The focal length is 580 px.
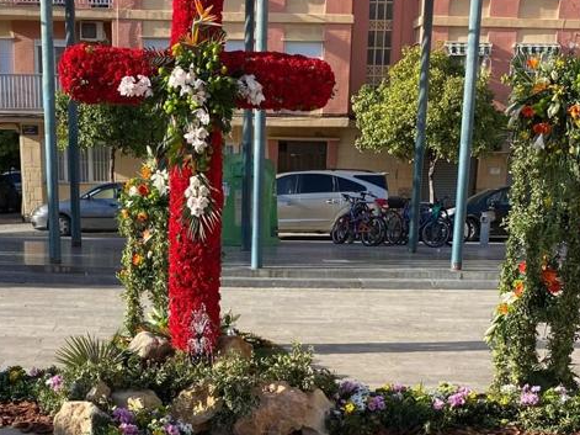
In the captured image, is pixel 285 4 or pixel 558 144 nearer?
pixel 558 144

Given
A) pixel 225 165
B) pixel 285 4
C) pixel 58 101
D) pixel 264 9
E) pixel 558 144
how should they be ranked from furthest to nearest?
pixel 285 4, pixel 58 101, pixel 225 165, pixel 264 9, pixel 558 144

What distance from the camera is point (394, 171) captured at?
21.3 m

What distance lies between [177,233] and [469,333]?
413 centimetres

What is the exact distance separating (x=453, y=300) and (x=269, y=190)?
4562 millimetres

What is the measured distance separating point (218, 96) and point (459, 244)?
6.61 metres

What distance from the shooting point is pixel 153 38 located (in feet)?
64.2

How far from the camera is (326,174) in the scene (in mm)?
14986

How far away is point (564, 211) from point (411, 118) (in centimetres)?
1321

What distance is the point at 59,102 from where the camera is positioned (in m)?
15.2

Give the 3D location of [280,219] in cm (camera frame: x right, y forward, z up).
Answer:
(-26, 1480, -6)

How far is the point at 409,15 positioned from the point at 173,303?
19.6 metres

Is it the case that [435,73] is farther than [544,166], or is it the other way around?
[435,73]

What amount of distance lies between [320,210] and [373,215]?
174cm

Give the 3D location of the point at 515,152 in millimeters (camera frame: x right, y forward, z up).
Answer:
(1694, 4467, 491)

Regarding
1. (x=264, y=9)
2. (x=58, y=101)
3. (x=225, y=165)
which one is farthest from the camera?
(x=58, y=101)

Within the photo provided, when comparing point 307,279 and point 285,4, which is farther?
point 285,4

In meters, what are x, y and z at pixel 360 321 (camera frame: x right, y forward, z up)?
(0.88, 7.38, -1.31)

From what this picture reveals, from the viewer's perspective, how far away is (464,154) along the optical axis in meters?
9.39

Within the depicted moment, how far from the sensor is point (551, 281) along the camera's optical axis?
4466 mm

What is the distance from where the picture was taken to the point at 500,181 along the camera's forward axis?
846 inches

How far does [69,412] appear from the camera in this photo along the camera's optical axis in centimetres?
374

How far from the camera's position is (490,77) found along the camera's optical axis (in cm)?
2029
